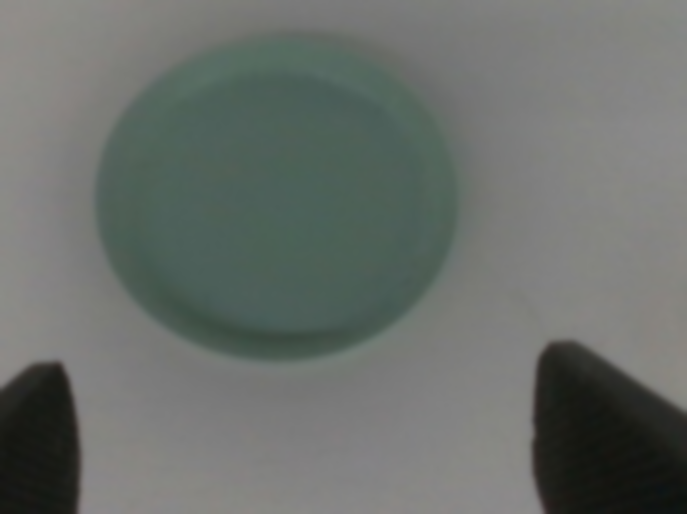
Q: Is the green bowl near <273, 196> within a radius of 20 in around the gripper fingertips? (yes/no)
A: yes
